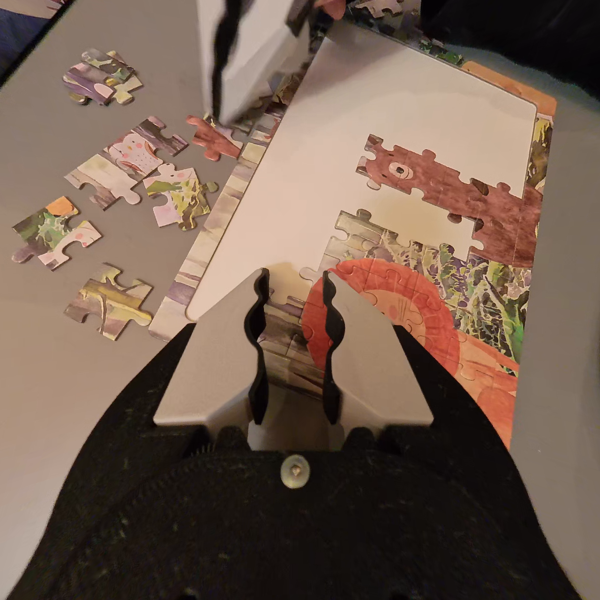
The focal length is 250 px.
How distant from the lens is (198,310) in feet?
0.473

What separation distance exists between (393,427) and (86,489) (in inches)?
2.66

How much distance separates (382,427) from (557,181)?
10.23 inches

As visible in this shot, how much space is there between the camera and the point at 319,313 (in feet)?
0.500

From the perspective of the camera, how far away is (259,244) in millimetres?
158

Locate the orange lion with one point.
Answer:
[385,309]

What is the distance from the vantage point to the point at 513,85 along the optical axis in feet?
0.710

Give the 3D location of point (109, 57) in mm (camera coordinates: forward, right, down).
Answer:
(172, -131, -166)

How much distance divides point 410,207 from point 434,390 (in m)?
0.145

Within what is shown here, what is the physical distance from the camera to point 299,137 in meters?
0.179

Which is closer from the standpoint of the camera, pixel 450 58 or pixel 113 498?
pixel 113 498

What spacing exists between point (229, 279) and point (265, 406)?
7.4 cm

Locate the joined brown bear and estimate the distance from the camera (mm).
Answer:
(454,191), 185 mm

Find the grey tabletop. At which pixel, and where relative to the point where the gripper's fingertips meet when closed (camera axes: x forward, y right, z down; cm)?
(65,373), offset (-2.4, -12.0, 5.2)

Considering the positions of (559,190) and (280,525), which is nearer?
(280,525)

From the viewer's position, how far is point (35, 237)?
14.1 centimetres

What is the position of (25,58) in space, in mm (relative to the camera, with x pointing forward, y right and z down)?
(164, -179, -158)

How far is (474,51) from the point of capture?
22.2 centimetres

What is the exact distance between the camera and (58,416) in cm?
12.4

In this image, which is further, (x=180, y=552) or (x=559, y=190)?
(x=559, y=190)
